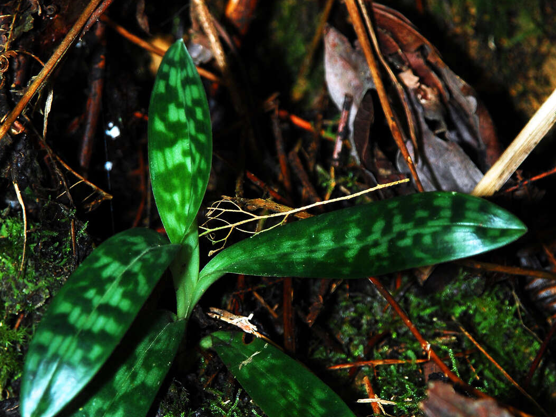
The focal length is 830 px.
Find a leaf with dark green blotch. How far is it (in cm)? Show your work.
Location: (371, 238)
Edges: (202, 271), (516, 219)
Size in the image = √((516 − 202)² + (271 − 219)²) = 318 px
Real size ≈ 9.0 cm
Depth = focal length × real size / size in the image = 830 × 9.0 / 318 = 23.5 cm
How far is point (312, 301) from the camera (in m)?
0.290
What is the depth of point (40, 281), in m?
0.265
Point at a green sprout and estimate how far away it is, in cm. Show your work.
Location: (146, 339)
Edges: (21, 412), (470, 196)
Size in the image = √((470 − 21)² + (412 − 196)²) = 498 px
Real size ≈ 13.9 cm
Depth = focal length × real size / size in the image = 830 × 13.9 / 498 = 23.2 cm
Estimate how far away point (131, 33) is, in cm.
30.8
